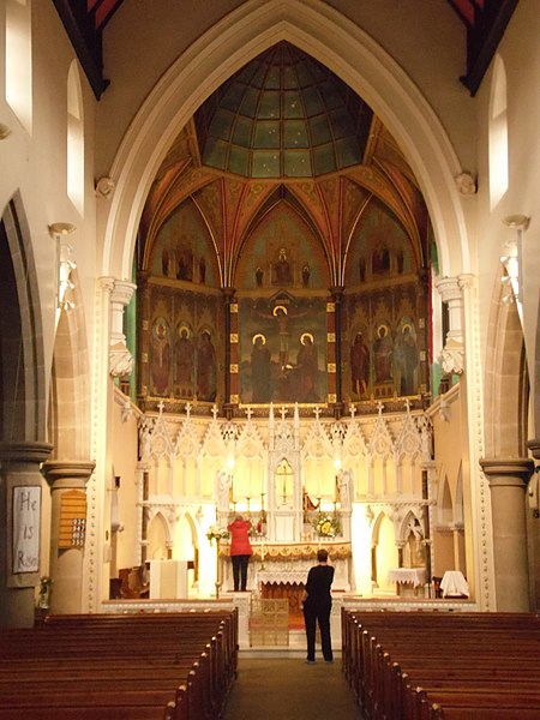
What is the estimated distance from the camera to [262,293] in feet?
83.4

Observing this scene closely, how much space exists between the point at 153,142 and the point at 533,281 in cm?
693

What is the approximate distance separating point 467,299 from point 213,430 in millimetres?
9179

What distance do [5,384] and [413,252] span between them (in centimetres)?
1384

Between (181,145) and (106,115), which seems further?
(181,145)

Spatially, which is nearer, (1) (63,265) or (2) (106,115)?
(1) (63,265)

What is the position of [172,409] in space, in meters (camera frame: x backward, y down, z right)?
(-23.52, 1.11, -2.17)

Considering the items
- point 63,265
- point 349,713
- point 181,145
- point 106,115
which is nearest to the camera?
point 349,713

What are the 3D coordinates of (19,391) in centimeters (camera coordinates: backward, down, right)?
(-1205, 36, -285)

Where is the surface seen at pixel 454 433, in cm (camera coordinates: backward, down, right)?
(-1984, 138, 345)

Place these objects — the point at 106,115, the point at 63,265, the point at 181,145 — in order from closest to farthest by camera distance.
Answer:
the point at 63,265
the point at 106,115
the point at 181,145

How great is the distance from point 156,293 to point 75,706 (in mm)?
18408

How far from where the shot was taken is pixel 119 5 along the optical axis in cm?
1644

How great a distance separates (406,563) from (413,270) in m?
6.54

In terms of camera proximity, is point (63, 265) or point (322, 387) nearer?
point (63, 265)

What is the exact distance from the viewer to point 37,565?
1212 centimetres

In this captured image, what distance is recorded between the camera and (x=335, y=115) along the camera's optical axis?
77.1 ft

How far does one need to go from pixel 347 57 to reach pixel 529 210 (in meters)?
5.39

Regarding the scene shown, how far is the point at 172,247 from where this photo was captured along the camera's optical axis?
24328 mm

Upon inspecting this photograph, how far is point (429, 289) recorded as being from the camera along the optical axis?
77.5 feet

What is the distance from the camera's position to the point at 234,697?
36.2 ft

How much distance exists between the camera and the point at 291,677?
12.4m

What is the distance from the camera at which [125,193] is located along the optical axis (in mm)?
16312
